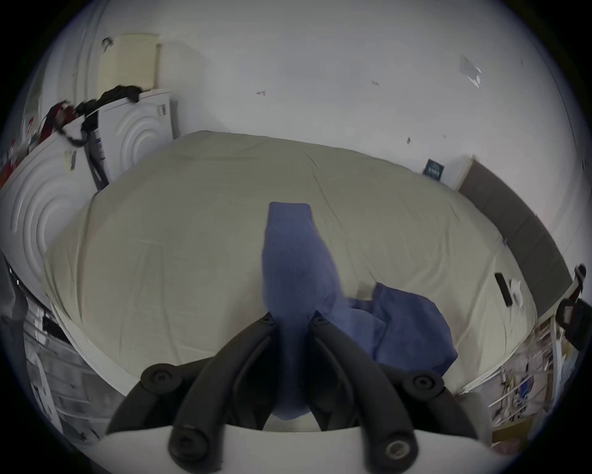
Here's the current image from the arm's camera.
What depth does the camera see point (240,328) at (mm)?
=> ~215 millimetres
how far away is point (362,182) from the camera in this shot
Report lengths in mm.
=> ~593 millimetres
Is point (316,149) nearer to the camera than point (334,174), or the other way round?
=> point (334,174)
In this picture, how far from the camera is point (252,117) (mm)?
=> ~899 millimetres
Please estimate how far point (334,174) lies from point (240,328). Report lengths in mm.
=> ~566 millimetres
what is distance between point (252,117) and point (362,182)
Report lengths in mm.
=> ~809 millimetres
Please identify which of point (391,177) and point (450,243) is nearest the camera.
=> point (450,243)
